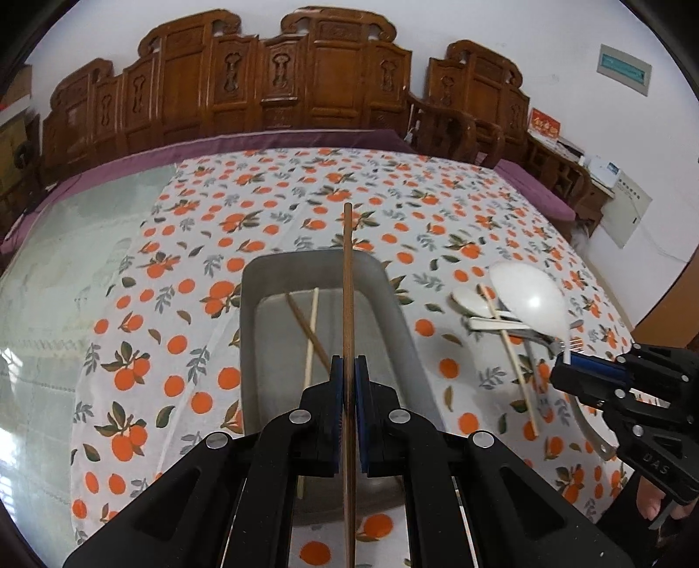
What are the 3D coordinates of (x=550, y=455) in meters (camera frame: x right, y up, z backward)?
(0.203, -0.159, -0.177)

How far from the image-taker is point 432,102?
1037 millimetres

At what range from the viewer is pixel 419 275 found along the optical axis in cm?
31.3

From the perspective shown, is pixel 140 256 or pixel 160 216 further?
pixel 160 216

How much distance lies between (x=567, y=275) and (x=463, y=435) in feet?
1.284

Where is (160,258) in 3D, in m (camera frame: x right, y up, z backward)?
(-0.243, 0.050, -0.282)

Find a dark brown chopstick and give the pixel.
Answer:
[348,284]

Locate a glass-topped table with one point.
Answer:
(66, 284)

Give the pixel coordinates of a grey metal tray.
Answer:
(251,306)

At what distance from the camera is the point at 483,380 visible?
230 millimetres

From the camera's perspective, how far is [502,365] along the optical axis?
0.244 metres

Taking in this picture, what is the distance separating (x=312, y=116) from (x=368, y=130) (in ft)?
0.843

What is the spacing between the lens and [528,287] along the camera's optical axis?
127 mm

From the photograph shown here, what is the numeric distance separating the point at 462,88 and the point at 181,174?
1.363 meters

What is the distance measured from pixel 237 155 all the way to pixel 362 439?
23.95 inches

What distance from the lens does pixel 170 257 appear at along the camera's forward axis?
286mm

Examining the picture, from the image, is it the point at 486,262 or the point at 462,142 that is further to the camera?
the point at 462,142

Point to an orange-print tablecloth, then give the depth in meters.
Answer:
(197, 306), 0.245 meters

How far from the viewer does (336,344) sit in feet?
0.780

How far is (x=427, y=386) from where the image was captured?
0.555 feet

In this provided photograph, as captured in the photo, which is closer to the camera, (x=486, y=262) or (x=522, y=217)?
(x=486, y=262)
